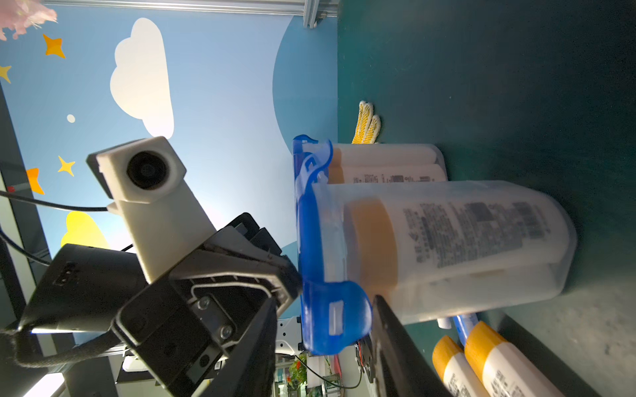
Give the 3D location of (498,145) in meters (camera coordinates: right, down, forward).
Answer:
(0.127, -0.027, 0.157)

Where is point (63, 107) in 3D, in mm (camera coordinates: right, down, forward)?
(-713, -204, 623)

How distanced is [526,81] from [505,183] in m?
0.059

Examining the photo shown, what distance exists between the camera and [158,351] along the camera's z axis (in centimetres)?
12.1

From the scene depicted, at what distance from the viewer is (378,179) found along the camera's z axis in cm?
19.6

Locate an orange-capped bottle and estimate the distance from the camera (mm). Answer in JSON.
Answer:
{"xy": [465, 237], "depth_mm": 113}

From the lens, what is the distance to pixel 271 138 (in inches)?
28.03

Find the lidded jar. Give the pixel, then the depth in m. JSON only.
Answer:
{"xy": [557, 275], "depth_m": 0.120}

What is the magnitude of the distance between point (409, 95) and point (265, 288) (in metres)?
0.255

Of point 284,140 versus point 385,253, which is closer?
point 385,253

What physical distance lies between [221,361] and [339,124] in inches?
23.18

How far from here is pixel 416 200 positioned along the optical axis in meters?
0.123

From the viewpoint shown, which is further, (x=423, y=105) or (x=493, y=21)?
(x=423, y=105)

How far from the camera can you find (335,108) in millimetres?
712

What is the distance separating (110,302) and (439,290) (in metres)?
0.213

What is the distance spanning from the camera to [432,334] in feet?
0.807

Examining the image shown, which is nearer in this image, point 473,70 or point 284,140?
point 473,70

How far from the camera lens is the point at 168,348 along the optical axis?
0.124 metres

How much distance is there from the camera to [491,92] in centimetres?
16.1
